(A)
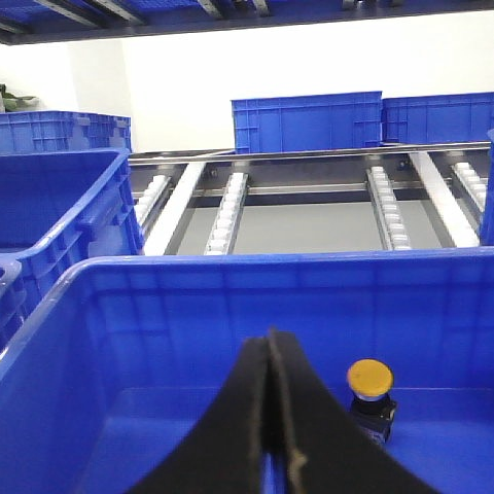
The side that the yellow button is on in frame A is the right.
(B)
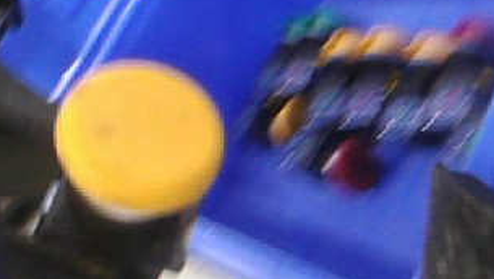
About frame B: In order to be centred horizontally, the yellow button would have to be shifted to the right.
